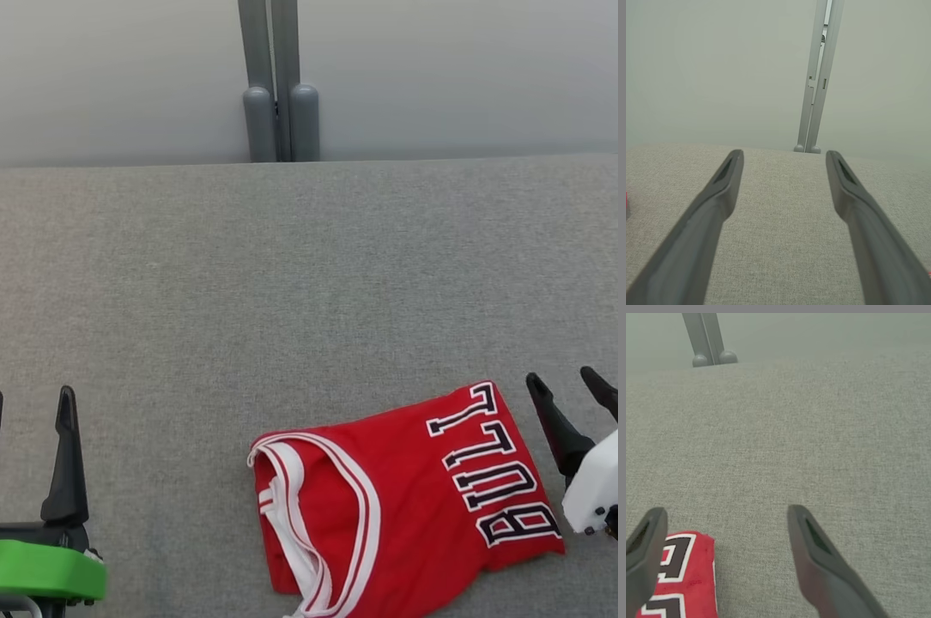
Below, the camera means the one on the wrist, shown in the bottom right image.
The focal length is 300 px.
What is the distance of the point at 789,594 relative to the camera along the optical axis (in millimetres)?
172

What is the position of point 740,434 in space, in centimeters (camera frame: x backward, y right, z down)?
(-27.1, -3.4, -2.7)

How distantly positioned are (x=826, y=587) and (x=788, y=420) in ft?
0.708

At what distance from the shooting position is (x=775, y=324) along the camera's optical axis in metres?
0.668

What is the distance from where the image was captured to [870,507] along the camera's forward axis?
210 mm

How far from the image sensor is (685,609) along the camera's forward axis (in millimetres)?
138

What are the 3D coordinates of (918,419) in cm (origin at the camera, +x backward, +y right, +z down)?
(-26.8, 10.8, -3.6)

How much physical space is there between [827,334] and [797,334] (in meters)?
0.062

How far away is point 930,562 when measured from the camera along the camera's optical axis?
0.597 feet

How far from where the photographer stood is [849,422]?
0.270m

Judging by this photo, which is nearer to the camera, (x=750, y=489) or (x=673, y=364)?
(x=750, y=489)

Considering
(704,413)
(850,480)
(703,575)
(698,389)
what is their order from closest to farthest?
(703,575), (850,480), (704,413), (698,389)

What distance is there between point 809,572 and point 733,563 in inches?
4.35

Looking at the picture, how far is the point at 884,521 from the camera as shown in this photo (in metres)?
0.201

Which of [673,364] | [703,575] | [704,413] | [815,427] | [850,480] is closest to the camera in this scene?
[703,575]

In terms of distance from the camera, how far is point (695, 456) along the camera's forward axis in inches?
10.04

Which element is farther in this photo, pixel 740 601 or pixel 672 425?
pixel 672 425

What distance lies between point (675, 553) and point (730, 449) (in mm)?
121

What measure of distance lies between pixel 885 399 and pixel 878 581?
6.74 inches

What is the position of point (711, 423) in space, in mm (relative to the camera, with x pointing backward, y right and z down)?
(-288, -64, -40)

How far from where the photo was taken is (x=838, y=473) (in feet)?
0.758

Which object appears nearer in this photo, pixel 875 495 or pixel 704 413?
pixel 875 495

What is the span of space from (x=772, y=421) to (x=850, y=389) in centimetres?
8.3
